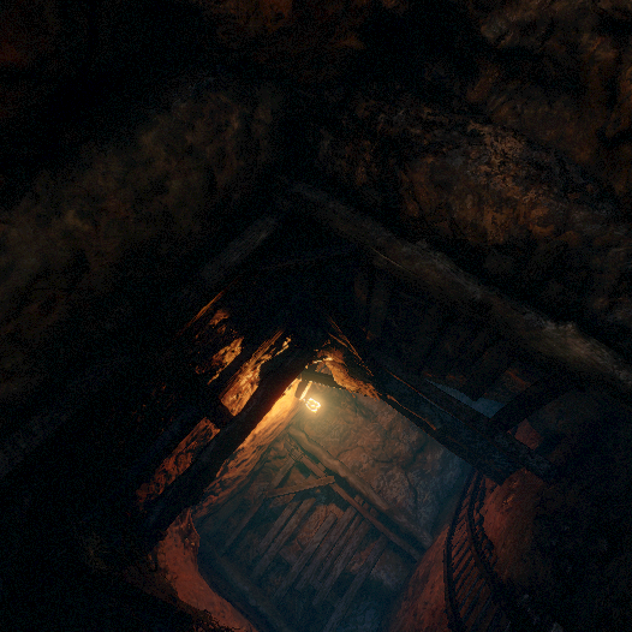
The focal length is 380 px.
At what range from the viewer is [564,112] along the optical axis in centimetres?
299

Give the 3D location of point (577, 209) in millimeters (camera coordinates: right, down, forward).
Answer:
(2061, -839, 2923)

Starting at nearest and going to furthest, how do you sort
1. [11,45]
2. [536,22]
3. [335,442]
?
[11,45], [536,22], [335,442]

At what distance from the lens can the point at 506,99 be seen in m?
3.29

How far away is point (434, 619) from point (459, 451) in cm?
255

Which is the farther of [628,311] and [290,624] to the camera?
[290,624]

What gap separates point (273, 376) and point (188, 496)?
1.94 m

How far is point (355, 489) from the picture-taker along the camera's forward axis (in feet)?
33.5

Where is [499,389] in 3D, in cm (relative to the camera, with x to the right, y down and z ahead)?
(286, 114, 590)

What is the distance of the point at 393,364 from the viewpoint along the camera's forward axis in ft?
18.9

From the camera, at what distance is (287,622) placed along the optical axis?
9.05 metres

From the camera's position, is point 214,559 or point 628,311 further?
point 214,559

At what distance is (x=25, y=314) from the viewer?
301cm

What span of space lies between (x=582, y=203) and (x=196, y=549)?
27.8 feet

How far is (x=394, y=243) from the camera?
137 inches

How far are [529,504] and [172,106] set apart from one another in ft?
19.9

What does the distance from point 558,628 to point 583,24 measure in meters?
4.63

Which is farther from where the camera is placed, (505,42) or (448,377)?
(448,377)

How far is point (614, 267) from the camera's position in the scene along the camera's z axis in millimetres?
2940

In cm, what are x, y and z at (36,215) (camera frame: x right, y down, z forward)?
(-210, -76, 297)

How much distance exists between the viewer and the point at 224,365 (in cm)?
567

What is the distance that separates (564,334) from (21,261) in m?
4.17

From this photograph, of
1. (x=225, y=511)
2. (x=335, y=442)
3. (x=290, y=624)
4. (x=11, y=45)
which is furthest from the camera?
(x=335, y=442)
